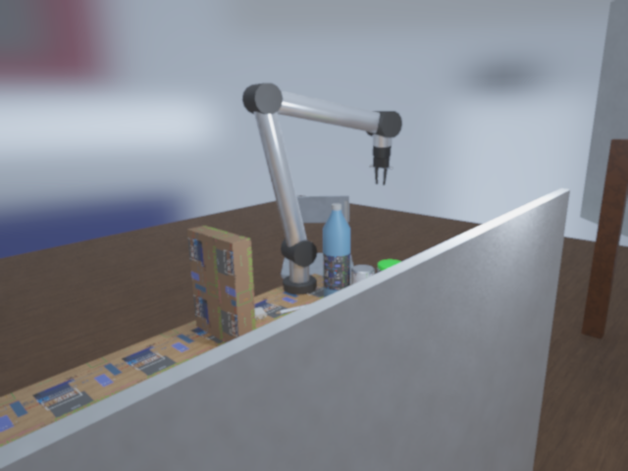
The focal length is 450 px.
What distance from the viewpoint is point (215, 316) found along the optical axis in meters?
1.23

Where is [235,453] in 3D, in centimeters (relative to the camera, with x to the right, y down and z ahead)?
(-7.0, 19.2, 40.0)

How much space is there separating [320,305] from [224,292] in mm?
745

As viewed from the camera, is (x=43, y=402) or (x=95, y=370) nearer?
(x=43, y=402)

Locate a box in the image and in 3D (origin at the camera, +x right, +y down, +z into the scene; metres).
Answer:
(222,283), at (-0.236, 0.122, 1.168)

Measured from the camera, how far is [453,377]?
743 mm

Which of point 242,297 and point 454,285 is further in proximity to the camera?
point 242,297

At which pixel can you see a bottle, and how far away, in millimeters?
(336, 252), 1419 millimeters

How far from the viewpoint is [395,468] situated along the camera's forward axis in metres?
0.64

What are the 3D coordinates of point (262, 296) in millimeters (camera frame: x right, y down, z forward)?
(-172, 205, 1515)

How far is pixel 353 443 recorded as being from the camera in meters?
0.55

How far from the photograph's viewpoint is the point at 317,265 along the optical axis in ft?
9.27

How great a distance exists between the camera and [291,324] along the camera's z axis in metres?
0.43

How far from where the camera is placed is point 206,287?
1.23 metres

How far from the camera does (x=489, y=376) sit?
2.866ft

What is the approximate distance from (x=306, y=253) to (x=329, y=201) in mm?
1489

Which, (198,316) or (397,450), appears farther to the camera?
(198,316)

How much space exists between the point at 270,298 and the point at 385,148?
2.102ft

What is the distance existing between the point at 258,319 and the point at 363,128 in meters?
0.70
